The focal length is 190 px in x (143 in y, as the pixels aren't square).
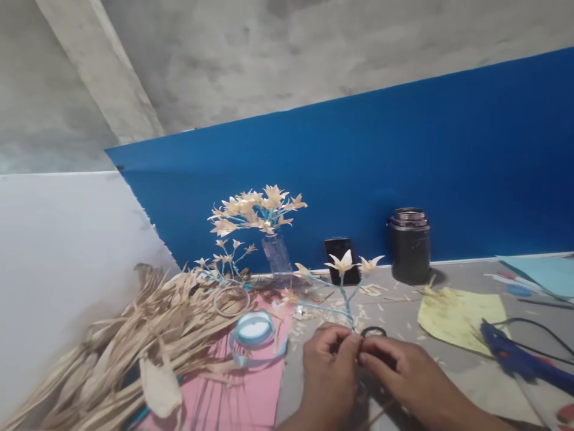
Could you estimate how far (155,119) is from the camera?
198.3 centimetres

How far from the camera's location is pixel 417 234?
1.398ft

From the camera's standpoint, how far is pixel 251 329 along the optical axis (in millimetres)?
398

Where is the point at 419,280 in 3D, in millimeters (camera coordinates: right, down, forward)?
(335, 221, 483)

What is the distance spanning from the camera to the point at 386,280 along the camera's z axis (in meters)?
0.51

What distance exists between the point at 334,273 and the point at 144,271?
1.693 ft

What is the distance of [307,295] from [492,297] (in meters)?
0.40

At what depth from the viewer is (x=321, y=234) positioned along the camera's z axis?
1.779 feet

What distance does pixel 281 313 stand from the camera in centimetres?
44.7

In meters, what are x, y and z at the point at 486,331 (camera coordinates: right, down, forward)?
(0.341, 0.263, 0.329)

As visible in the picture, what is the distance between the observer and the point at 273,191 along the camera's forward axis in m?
0.40

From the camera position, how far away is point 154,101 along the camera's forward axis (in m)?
2.05

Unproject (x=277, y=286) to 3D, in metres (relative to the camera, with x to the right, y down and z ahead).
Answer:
(-0.028, 0.278, 0.559)

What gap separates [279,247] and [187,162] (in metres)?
0.38

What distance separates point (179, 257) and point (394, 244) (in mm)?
666

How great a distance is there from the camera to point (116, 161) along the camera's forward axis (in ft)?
1.63

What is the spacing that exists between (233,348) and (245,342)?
0.094 ft

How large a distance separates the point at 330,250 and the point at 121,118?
272.7 cm
